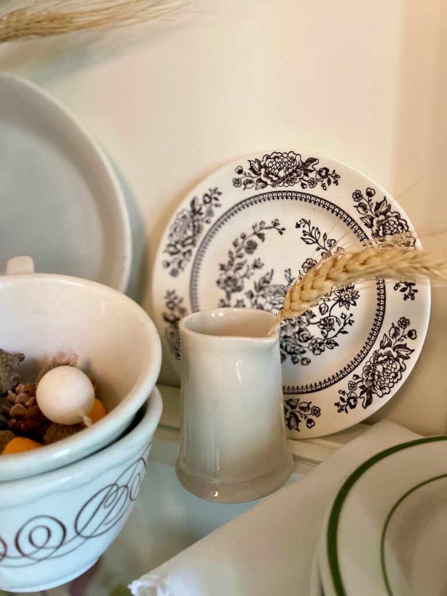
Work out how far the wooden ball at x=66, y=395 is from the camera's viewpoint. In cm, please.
Approximately 31.0 cm.
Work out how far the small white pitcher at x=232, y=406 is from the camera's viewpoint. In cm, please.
Approximately 32.9 cm.
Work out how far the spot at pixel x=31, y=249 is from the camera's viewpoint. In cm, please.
Approximately 43.8 cm.
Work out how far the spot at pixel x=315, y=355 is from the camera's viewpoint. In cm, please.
Approximately 37.2 cm.
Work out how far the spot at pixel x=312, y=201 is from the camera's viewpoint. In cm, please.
Approximately 36.5 cm.
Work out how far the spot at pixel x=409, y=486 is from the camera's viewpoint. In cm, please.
Approximately 27.6 cm.
